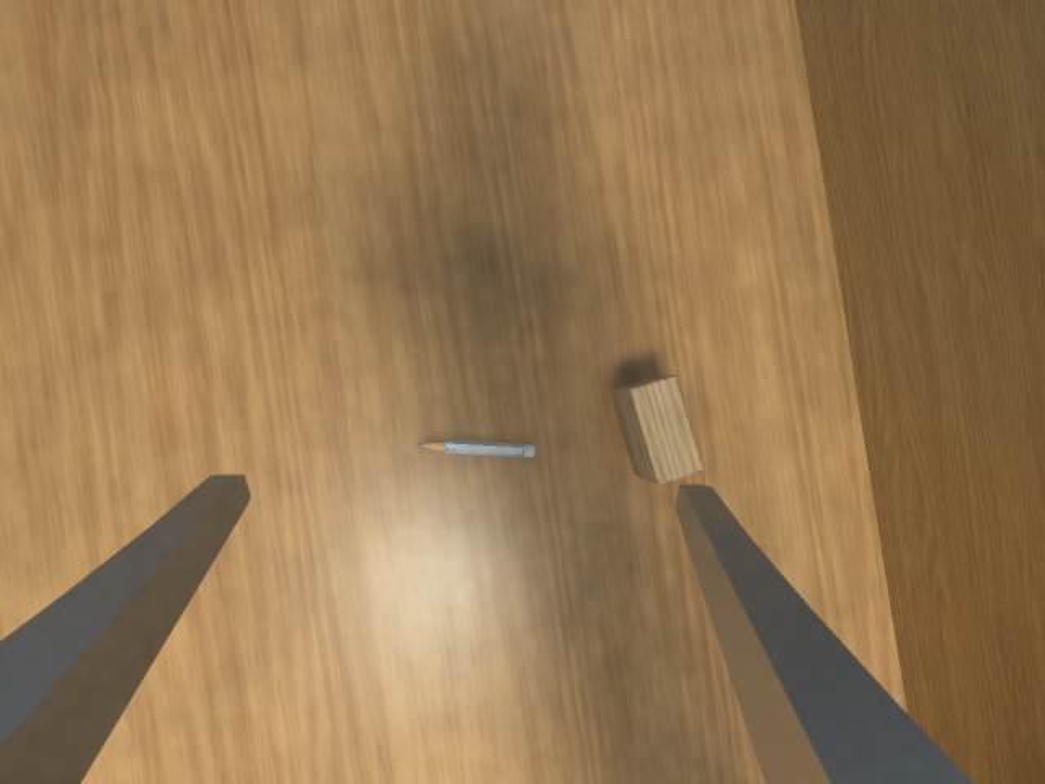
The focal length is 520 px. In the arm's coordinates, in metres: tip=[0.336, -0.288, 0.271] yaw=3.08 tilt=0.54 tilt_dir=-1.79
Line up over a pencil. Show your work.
Pencil: at (482, 448)
Spot straight below the gripper: (466, 426)
Offset right in the picture ≈ 0.013 m
Offset up in the picture ≈ -0.016 m
Picture right, in the arm's axes = (cos(yaw), sin(yaw)) = (cos(3.08), sin(3.08)) = (-0.998, 0.062)
Picture up, in the arm's axes = (-sin(yaw), cos(yaw)) = (-0.062, -0.998)
Move = offset right · picture right + offset up · picture up = 0.013 · (-0.998, 0.062) + (-0.016) · (-0.062, -0.998) = (-0.012, 0.017) m
Goal = tip + move = (0.336, -0.288) + (-0.012, 0.017) = (0.324, -0.271) m
Length of the move = √((-0.012)² + 0.017²) = 0.021 m
Lined up already (within 0.02 m)? 0.021 ≥ 0.02, so no
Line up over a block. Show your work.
Block: at (657, 430)
Spot straight below the gripper: (466, 426)
Offset right in the picture ≈ 0.130 m
Offset up in the picture ≈ 0.002 m
Picture right, in the arm's axes = (cos(yaw), sin(yaw)) = (cos(3.08), sin(3.08)) = (-0.998, 0.062)
Picture up, in the arm's axes = (-sin(yaw), cos(yaw)) = (-0.062, -0.998)
Move = offset right · picture right + offset up · picture up = 0.130 · (-0.998, 0.062) + 0.002 · (-0.062, -0.998) = (-0.130, 0.006) m
Goal = tip + move = (0.336, -0.288) + (-0.130, 0.006) = (0.206, -0.282) m
Length of the move = √((-0.130)² + 0.006²) = 0.130 m
Lined up already (within 0.02 m)? 0.130 ≥ 0.02, so no
